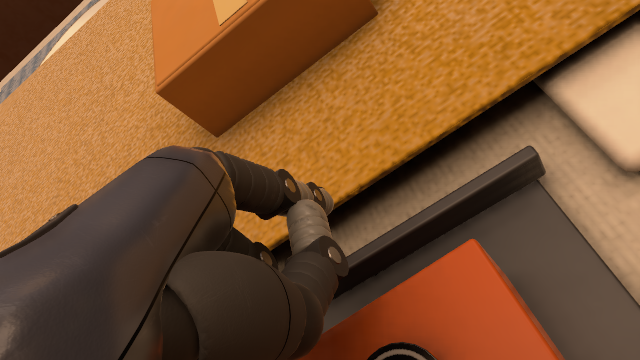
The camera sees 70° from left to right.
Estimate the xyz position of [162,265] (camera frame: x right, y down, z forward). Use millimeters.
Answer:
(-32, 18, 95)

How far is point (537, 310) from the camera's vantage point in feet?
0.644

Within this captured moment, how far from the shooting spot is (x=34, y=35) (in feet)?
5.790

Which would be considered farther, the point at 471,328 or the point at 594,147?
the point at 594,147

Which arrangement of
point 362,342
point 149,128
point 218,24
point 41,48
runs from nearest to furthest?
1. point 362,342
2. point 218,24
3. point 149,128
4. point 41,48

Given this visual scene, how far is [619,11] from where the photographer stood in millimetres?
215

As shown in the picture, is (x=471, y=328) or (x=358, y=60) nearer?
(x=471, y=328)

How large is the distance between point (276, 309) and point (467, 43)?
8.06 inches

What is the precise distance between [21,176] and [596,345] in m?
0.594

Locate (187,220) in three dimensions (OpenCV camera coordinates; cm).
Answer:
(-3.2, 1.0, 10.9)

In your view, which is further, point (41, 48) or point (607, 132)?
point (41, 48)

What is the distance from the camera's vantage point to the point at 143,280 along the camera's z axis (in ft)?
0.287

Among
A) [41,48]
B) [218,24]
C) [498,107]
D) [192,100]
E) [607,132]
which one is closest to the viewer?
[607,132]

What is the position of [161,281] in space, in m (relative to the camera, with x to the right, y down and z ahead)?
(-0.032, 0.020, 0.092)

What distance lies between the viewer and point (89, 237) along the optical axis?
89 mm

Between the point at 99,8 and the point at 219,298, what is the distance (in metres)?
0.754

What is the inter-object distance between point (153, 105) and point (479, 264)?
36.1 centimetres

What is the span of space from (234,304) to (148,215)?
0.027 m

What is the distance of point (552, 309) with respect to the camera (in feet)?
0.635

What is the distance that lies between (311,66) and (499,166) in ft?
0.534

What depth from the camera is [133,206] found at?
10.2 cm

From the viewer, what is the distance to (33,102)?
654 millimetres

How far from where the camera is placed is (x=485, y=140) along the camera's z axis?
257 mm
